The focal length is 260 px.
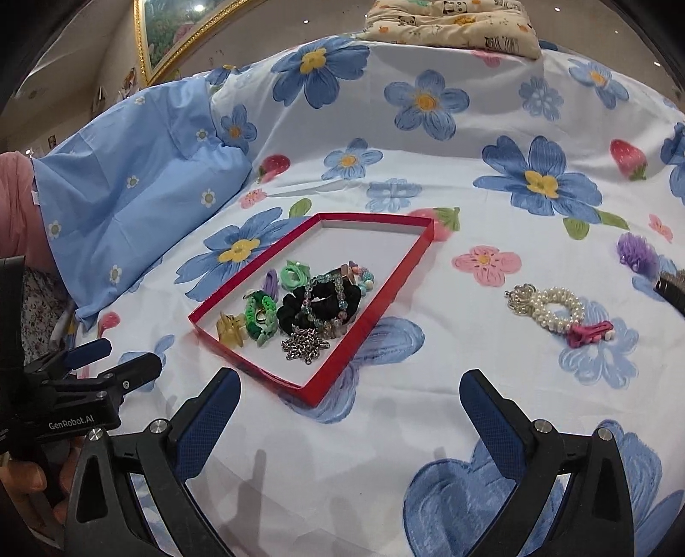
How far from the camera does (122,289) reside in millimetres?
440

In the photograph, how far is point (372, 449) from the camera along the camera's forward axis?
146mm

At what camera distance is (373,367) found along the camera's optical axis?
206 millimetres

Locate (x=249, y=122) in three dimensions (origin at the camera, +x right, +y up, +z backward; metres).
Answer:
(-0.293, 0.509, -0.622)

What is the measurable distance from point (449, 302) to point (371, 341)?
89 millimetres

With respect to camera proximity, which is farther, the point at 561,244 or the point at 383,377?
the point at 561,244

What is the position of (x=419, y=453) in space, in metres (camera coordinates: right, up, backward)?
(0.044, -0.098, -0.137)

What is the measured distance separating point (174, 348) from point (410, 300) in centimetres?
25.3

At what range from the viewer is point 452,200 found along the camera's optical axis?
0.409 metres

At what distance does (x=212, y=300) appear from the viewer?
319mm

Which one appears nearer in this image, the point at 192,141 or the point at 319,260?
the point at 319,260

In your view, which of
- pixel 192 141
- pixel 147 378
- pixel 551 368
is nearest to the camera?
pixel 147 378

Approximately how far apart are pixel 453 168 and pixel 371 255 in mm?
305

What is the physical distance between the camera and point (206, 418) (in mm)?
77

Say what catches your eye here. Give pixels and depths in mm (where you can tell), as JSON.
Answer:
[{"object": "beige patterned cushion", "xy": [454, 21]}, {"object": "black scrunchie", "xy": [316, 306], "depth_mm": 257}, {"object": "red tray", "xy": [400, 282], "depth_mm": 284}, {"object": "yellow clip", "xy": [231, 330], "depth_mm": 267}, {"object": "pearl bracelet", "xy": [552, 310]}, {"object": "pink clip", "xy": [589, 333]}]

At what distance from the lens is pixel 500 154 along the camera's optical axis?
17.09 inches

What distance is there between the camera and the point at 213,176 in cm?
60.8

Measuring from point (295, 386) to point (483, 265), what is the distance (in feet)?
0.803
